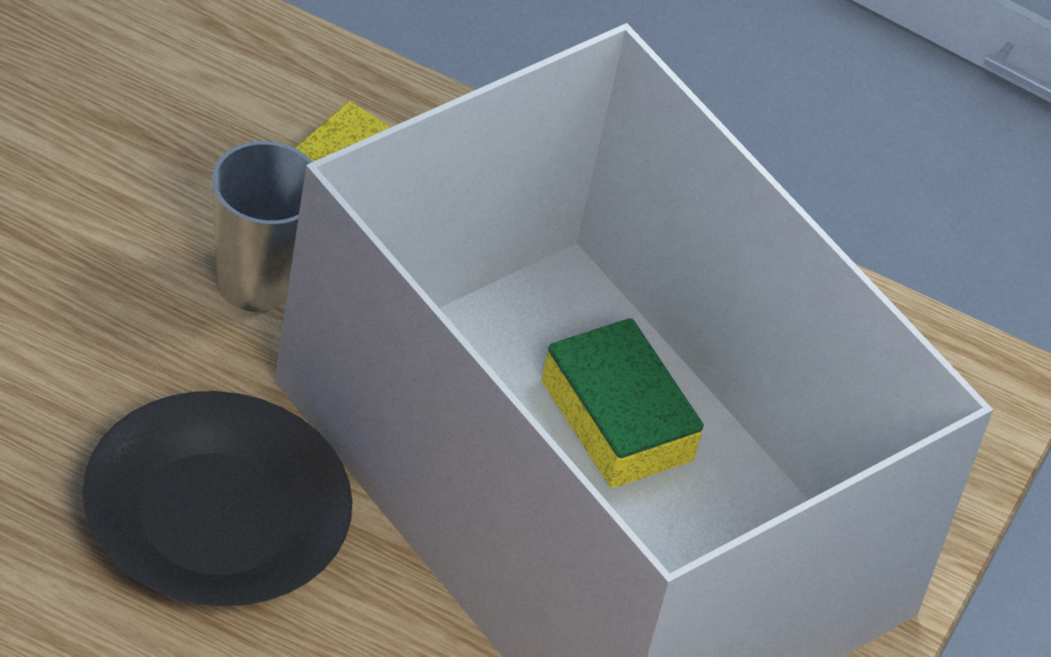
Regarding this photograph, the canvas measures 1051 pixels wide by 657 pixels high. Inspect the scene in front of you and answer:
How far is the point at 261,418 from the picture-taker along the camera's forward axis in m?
2.654

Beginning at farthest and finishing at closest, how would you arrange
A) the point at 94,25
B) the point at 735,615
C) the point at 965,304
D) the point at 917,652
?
the point at 965,304 > the point at 94,25 > the point at 917,652 > the point at 735,615

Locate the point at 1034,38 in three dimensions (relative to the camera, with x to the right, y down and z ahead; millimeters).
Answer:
(483, -275, 3778)

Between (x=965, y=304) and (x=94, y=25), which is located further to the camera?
(x=965, y=304)

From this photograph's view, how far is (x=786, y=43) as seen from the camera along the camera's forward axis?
384.4cm

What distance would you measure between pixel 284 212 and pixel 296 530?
0.243m

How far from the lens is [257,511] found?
2.621 m

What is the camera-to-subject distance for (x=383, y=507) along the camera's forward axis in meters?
2.637

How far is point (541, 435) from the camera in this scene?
2.417m

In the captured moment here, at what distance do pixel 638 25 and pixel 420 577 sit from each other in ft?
4.311

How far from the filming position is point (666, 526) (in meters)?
2.662

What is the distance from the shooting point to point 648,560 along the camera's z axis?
7.772 feet

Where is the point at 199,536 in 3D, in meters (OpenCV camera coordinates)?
(-0.213, 0.136, 2.601)

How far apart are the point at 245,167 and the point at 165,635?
1.127ft

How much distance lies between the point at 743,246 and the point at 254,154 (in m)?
0.340

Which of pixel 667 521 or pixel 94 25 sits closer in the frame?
pixel 667 521

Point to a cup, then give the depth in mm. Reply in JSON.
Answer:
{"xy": [256, 222], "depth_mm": 2649}

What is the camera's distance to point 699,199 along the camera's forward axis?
104.65 inches
